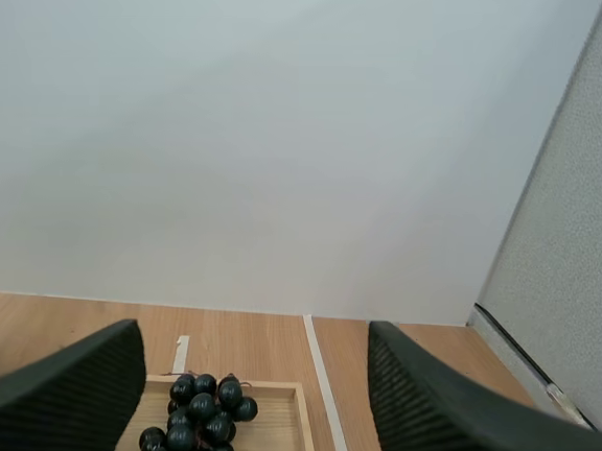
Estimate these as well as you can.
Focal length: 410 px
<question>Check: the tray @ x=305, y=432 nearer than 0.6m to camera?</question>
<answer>yes</answer>
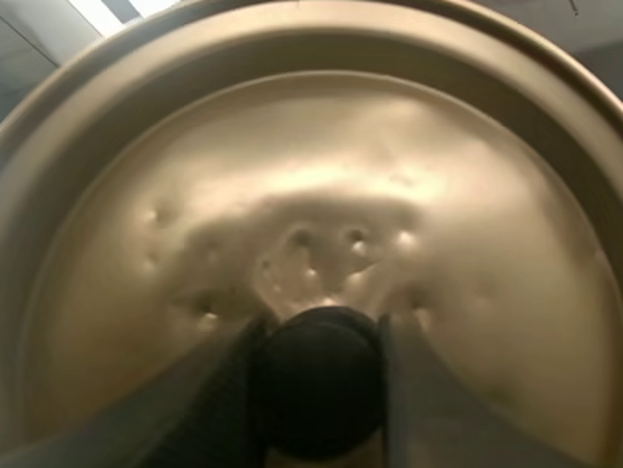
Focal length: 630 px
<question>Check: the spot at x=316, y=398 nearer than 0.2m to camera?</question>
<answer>yes</answer>
